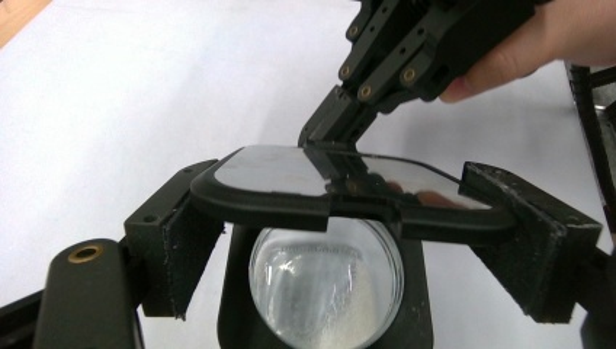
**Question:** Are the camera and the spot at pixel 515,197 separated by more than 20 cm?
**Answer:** no

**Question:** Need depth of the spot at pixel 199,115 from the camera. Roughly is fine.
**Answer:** Looks like 25 cm.

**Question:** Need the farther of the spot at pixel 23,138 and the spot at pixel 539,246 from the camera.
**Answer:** My answer is the spot at pixel 23,138.

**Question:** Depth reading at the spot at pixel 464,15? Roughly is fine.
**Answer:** Its depth is about 12 cm.

